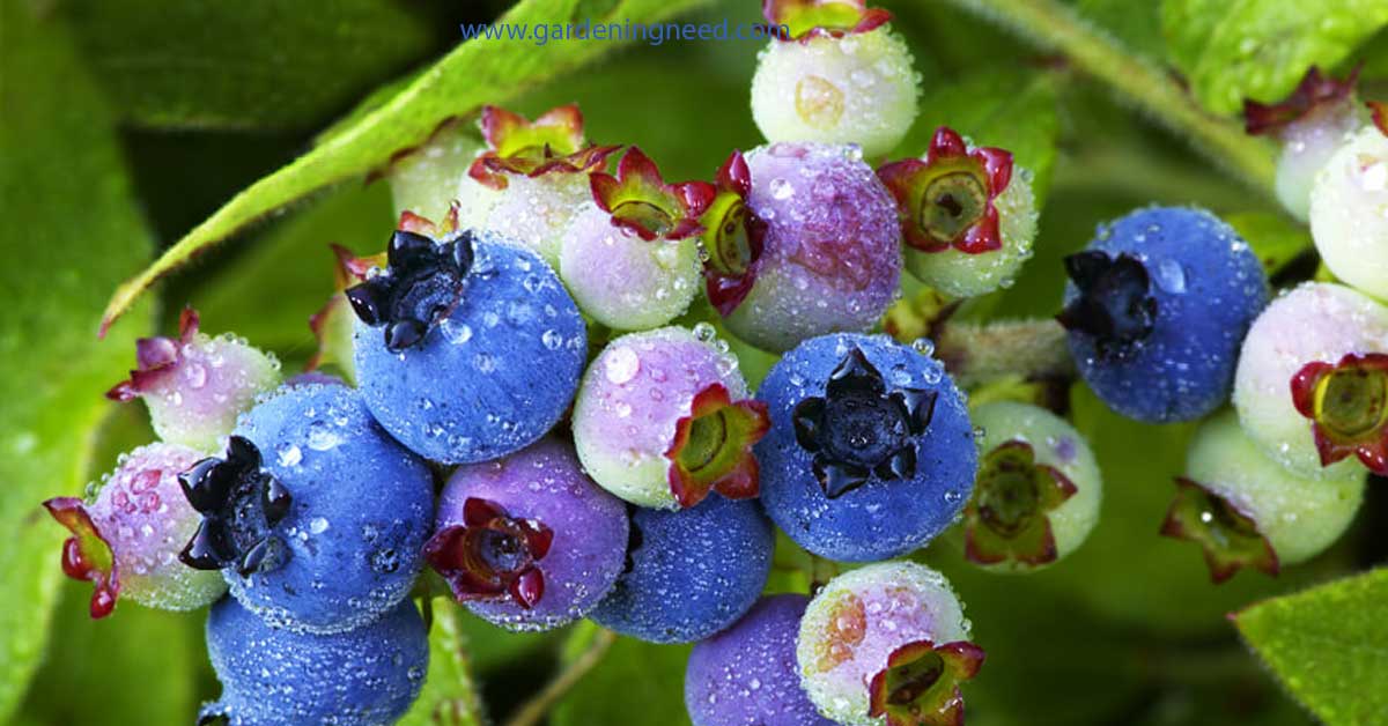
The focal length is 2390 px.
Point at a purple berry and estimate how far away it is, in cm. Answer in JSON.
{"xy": [813, 246], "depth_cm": 12.3}
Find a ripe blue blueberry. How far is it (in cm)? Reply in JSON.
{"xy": [311, 512], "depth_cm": 11.5}
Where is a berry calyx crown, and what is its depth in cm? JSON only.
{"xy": [731, 237], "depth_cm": 12.5}
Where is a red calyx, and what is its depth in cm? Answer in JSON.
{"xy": [950, 194], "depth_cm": 12.9}
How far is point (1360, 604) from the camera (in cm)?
13.8
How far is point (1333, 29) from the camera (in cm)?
15.0
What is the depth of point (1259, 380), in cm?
13.0
